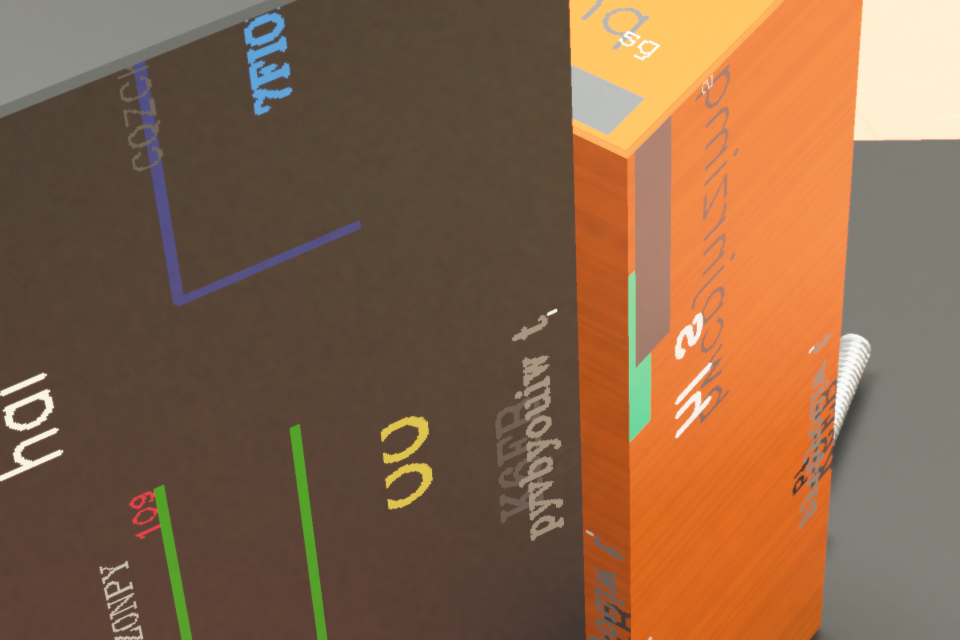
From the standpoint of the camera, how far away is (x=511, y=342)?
364mm

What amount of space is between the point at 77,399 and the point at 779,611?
1.007 ft

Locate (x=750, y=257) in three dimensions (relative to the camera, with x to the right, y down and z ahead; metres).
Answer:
(0.047, -0.011, 0.521)

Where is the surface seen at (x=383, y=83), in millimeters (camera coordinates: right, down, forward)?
(-10, -25, 323)

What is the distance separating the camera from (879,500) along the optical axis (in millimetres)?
665

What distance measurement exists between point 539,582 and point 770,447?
0.176m

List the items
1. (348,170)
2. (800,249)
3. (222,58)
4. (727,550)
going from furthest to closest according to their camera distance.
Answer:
(727,550) > (800,249) > (348,170) > (222,58)

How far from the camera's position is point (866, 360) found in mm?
684

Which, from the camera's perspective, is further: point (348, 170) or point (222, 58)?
point (348, 170)

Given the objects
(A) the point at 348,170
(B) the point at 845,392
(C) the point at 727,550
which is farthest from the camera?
(B) the point at 845,392

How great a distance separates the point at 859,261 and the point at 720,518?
0.168 m

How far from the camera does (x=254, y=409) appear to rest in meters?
0.347

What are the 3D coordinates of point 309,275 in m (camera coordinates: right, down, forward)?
(-0.019, -0.005, 0.337)

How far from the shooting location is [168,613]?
363 millimetres

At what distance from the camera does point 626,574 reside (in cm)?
53.8

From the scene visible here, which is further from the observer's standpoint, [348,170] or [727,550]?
[727,550]

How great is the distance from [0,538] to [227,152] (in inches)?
2.15

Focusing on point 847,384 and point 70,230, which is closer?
point 70,230

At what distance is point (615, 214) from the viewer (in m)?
0.473

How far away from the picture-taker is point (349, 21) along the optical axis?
0.315 metres

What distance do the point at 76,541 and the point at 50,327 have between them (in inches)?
1.37

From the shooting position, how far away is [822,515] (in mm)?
611

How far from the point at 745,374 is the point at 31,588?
22.0 cm
